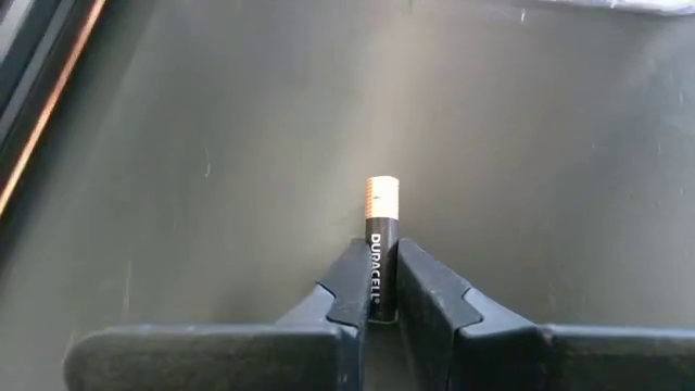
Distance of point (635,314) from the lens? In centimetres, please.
10.7 cm
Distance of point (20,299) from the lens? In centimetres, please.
11.6 cm
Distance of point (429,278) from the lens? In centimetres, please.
7.8 cm
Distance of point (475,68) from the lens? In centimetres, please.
12.5 cm
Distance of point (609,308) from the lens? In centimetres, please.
10.8 cm
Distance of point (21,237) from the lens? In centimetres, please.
12.0 cm
